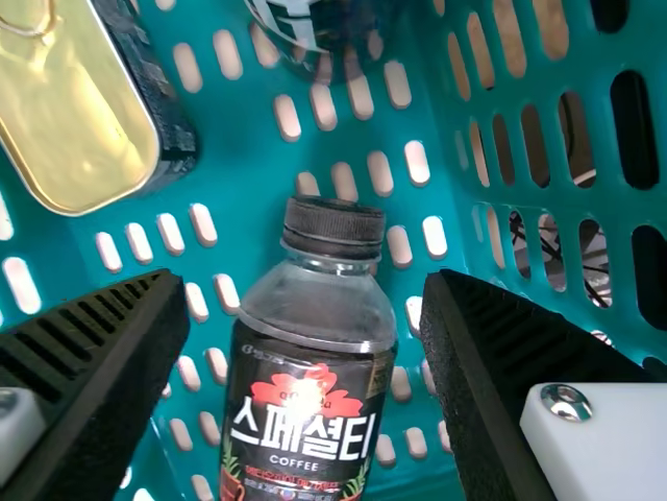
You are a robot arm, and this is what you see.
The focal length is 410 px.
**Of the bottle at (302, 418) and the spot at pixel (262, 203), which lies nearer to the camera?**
the bottle at (302, 418)

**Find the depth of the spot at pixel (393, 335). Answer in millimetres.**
155 mm

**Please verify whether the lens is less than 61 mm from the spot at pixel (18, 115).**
no

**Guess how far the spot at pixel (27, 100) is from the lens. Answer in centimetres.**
14.7 cm

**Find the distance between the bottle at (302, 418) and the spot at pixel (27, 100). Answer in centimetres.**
15.2 cm

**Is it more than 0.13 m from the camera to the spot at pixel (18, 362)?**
no

